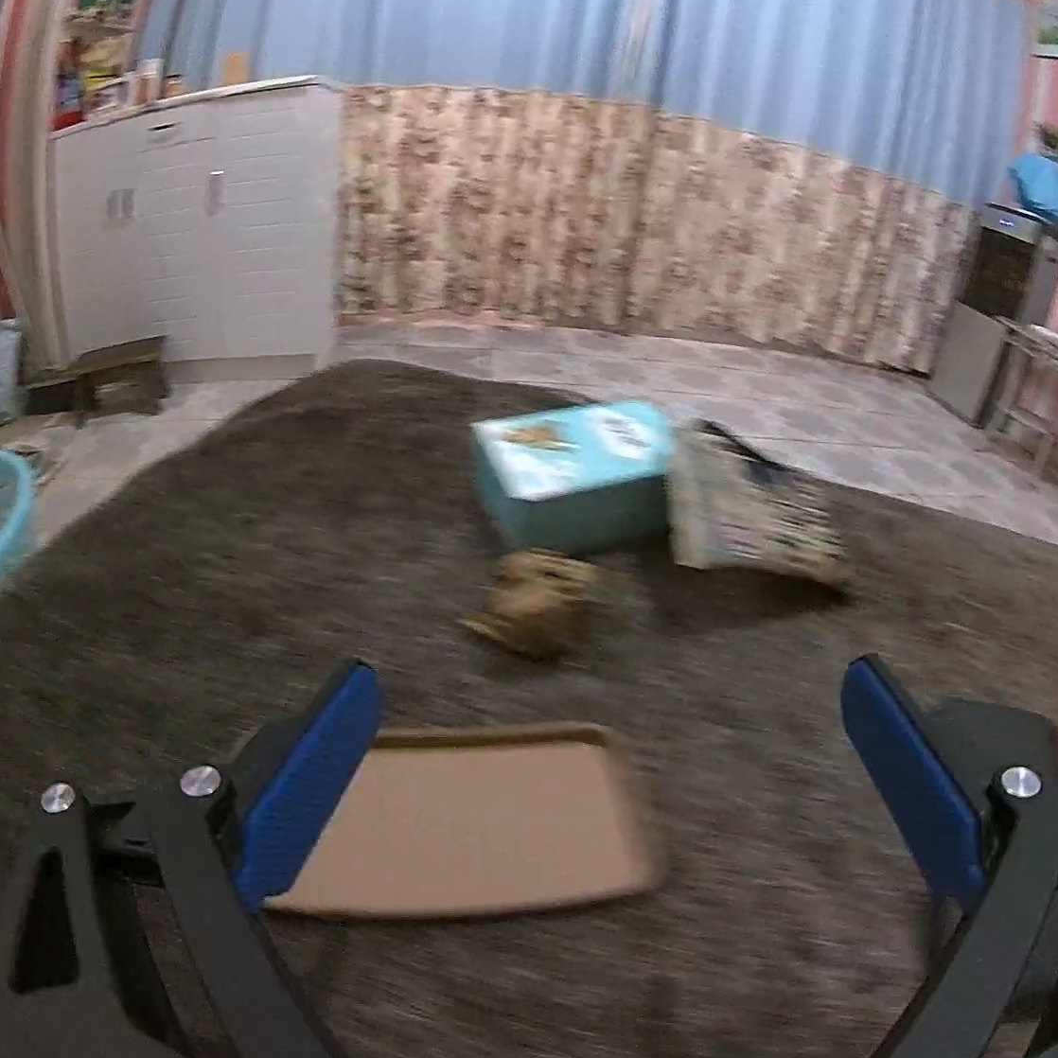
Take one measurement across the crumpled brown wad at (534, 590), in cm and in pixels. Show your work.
Physical size ≈ 4.6 cm
Edge pixels: (515, 653), (546, 552)
Size in the image = √((546 - 515)² + (653 - 552)²) = 106 px
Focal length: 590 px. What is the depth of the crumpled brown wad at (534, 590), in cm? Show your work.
Distance = focal length × physical size / size in the image = 590 × 4.6 / 106 = 25.6 cm
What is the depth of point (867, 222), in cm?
222.2
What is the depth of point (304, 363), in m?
1.603
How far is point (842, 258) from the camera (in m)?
2.320
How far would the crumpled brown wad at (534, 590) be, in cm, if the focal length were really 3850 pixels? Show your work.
Distance = focal length × physical size / size in the image = 3850 × 4.6 / 106 = 167.1 cm
